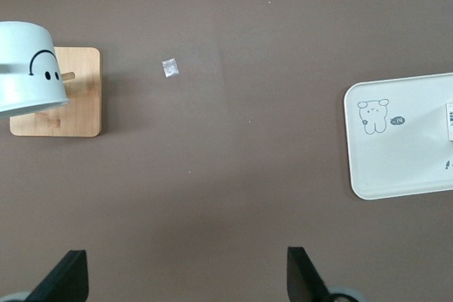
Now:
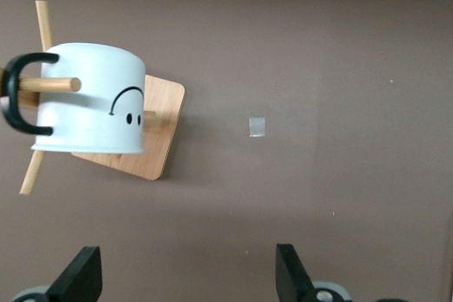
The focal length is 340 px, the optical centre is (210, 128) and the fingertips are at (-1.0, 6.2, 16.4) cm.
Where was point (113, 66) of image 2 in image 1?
[21, 37]
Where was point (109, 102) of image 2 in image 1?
[27, 65]
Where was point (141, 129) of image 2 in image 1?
[61, 83]
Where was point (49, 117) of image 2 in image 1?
out of view
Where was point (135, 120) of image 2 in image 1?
[53, 76]
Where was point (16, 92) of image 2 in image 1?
out of view
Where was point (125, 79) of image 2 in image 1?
[34, 45]
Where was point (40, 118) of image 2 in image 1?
out of view
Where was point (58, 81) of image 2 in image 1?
out of view
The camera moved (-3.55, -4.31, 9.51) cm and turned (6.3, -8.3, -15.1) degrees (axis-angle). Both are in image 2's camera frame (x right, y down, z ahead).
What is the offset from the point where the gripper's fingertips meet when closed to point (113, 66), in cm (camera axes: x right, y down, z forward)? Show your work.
Same point in image 1: (21, 37)
Lens distortion: small, but the point shifts too little to triangulate reliably
Estimated depth: about 27.7 cm
Right of the camera = (x - centre x) * depth / focal length = (113 - 210) * 27.7 / 340 = -7.9 cm
Down from the camera = (y - centre y) * depth / focal length = (66 - 128) * 27.7 / 340 = -5.1 cm
Offset = (right, down, depth) - fingertips = (-7.9, -5.1, 27.7) - (-1.0, 6.2, 16.4) = (-6.9, -11.3, 11.3) cm
Between the fingers? no
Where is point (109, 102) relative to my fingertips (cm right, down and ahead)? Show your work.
Same point in image 1: (27, 65)
Lens distortion: small, but the point shifts too little to triangulate reliably
Estimated depth: about 27.4 cm
Right of the camera = (x - centre x) * depth / focal length = (109 - 210) * 27.4 / 340 = -8.1 cm
Down from the camera = (y - centre y) * depth / focal length = (102 - 128) * 27.4 / 340 = -2.1 cm
Offset = (right, down, depth) - fingertips = (-8.1, -2.1, 27.4) - (-1.0, 6.2, 16.4) = (-7.1, -8.3, 11.0) cm
Between the fingers? no
